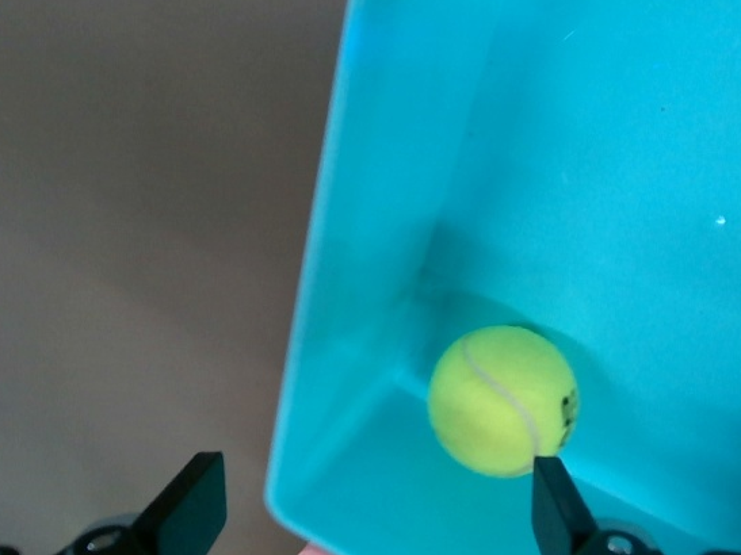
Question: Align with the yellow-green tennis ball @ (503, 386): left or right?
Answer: Right

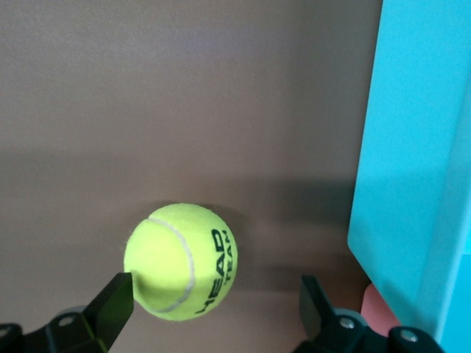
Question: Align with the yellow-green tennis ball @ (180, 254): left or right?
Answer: Left

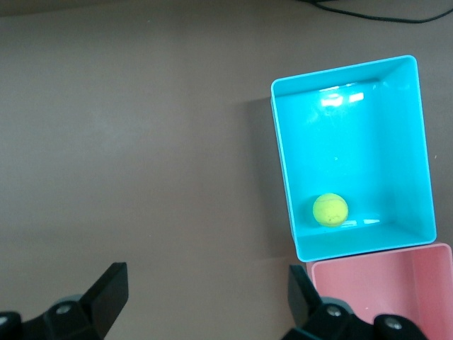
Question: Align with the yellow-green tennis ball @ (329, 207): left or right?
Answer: Right

